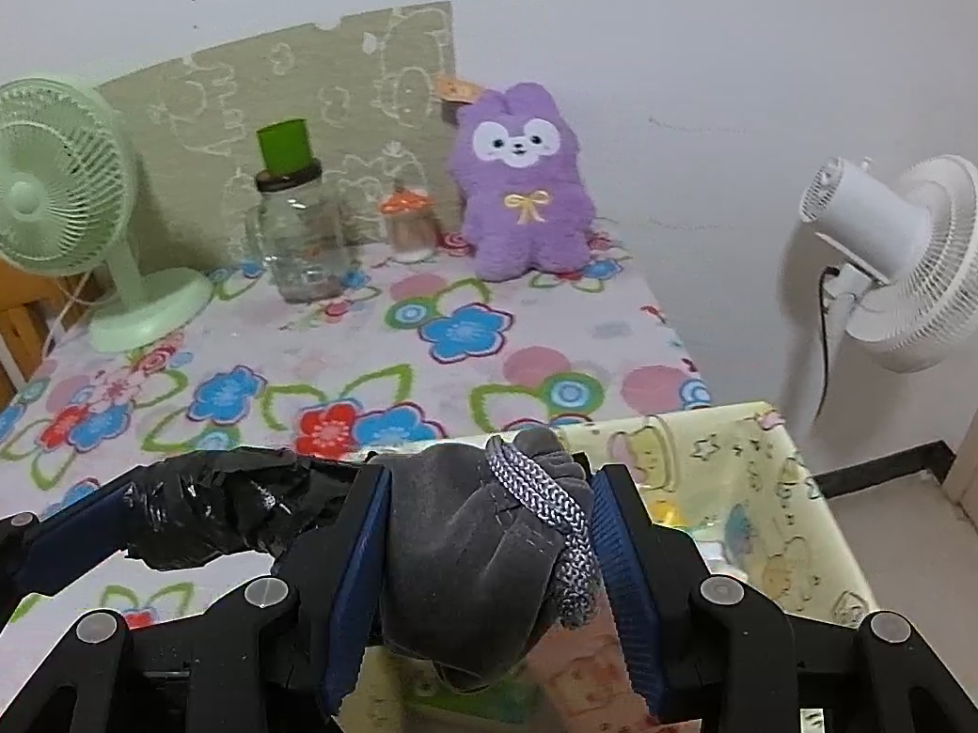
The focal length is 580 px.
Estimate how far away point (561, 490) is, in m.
0.12
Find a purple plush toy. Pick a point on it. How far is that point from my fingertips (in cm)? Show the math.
Where the fingertips would meet: at (496, 494), depth ≈ 12.9 cm
Purple plush toy: at (514, 163), depth ≈ 56.5 cm
Ahead = object depth - fingertip depth = 56.5 - 12.9 = 43.6 cm
Right of the fingertips ≈ 2.2 cm
Down from the fingertips ≈ -20.8 cm
Distance = √(ahead² + right² + down²) = √(43.6² + 2.2² + (-20.8)²) = 48.4 cm
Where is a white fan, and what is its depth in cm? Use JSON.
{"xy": [927, 244], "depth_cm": 52.9}
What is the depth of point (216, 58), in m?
0.57
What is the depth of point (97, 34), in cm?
52.8
